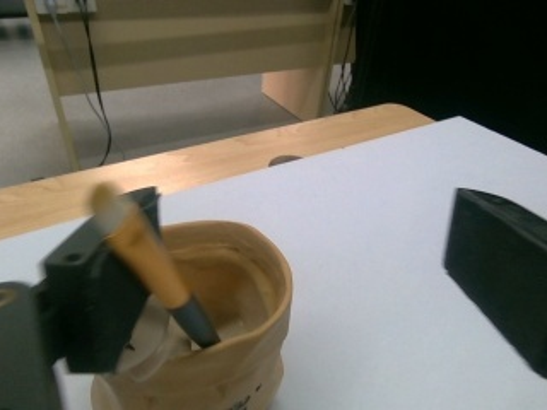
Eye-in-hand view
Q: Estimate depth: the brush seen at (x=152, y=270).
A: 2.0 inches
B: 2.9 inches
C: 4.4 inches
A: B
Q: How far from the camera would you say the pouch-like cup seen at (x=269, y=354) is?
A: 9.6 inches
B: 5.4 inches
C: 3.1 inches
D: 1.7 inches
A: B
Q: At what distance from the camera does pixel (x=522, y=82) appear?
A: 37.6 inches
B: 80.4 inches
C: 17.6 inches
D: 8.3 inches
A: A
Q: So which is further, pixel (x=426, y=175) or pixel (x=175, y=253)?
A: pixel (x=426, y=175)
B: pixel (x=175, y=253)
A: A
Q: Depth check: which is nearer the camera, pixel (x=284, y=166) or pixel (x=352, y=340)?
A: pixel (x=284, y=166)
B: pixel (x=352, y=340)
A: B
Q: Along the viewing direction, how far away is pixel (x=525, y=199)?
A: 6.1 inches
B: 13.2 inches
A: B
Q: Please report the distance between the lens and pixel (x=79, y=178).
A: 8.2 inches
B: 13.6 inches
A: B
